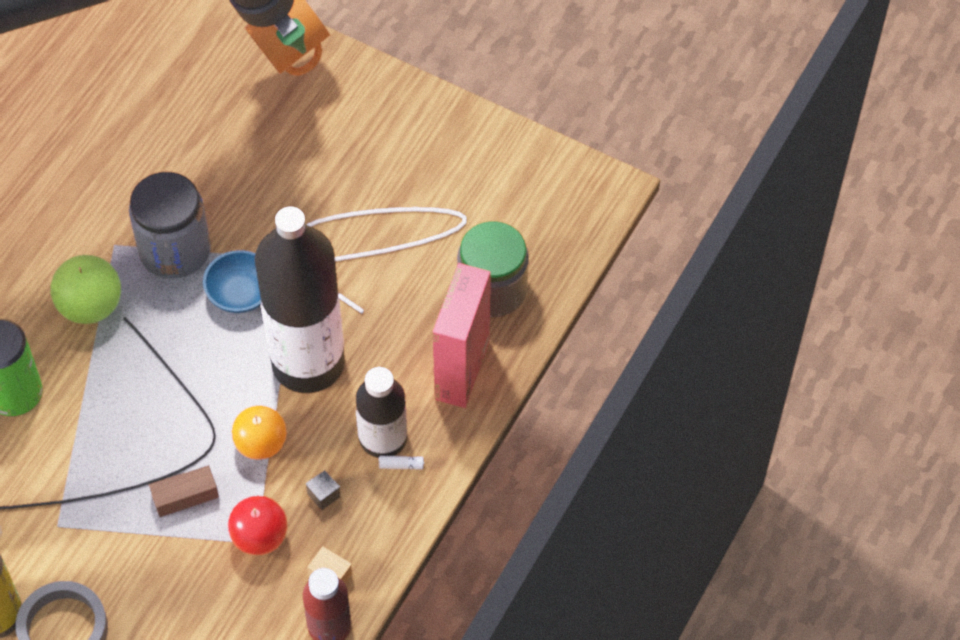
How far is the cube located at column 323, row 490 from where the picture was taken? A rough figure will do. Roughly 2.5 m.
At what distance from the camera does the mug located at column 288, row 53 appear? A rough figure will do. Depth: 2.8 m.
Quick sanity check: the bottle located at column 381, row 414 more than 3 m out from the camera? (Y/N) N
Estimate depth: the point at column 810, row 395. A rough figure will do. I'd say 3.4 m.
